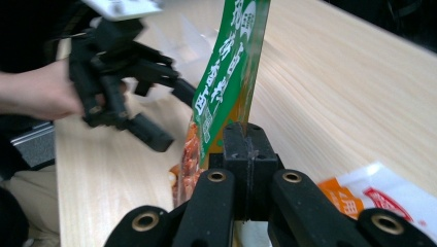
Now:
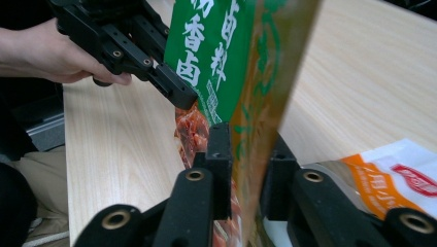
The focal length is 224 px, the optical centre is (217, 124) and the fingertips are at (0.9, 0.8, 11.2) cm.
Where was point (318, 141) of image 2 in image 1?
[299, 165]
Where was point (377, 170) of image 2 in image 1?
[350, 195]
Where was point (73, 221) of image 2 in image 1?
[65, 245]
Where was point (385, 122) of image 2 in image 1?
[360, 146]
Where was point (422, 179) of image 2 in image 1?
[389, 203]
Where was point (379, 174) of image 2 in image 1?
[352, 199]
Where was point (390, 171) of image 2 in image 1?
[361, 195]
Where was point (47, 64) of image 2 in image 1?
[37, 105]
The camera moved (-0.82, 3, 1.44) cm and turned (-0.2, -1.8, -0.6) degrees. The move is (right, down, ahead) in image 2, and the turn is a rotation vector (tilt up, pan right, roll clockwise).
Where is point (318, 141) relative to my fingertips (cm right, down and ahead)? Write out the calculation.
In image 1: (299, 165)
Lens distortion: small
Corrected for the turn = (299, 165) rotated by (0.2, 1.8, 0.6) degrees = (307, 166)
Disparity in y = 166 - 141 = 25 px
Pixels from centre = 166 - 124 = 42 px
Depth = (focal length · move down - pixels from centre · move ahead) / disparity = (224 · 3 - 42 · 1.44) / 25 = (672 - 60.48) / 25 = 611.52 / 25 = 24.5 cm
Right of the camera = (x - centre x) · depth / focal length = (318 - 217) · 24.5 / 224 = 11.0 cm
Down from the camera = (y - centre y) · depth / focal length = (141 - 124) · 24.5 / 224 = 1.9 cm
From the fingertips = (right, down, depth) - fingertips = (11.0, 1.9, 24.5) - (0.9, 0.8, 11.2) = (10.1, 1.1, 13.3) cm
Between the fingers? no
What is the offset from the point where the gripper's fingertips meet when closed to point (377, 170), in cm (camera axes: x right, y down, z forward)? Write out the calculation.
In image 1: (350, 195)
Lens distortion: small
Corrected for the turn = (350, 195) rotated by (0.2, 1.8, 0.6) degrees = (359, 197)
Disparity in y = 197 - 170 = 27 px
Pixels from centre = 197 - 124 = 73 px
Depth = (focal length · move down - pixels from centre · move ahead) / disparity = (224 · 3 - 73 · 1.44) / 27 = (672 - 105.12) / 27 = 566.88 / 27 = 21.0 cm
Right of the camera ≈ 15.2 cm
Down from the camera ≈ 4.4 cm
From the fingertips = (right, down, depth) - fingertips = (15.2, 4.4, 21.0) - (0.9, 0.8, 11.2) = (14.3, 3.6, 9.8) cm
Between the fingers? no
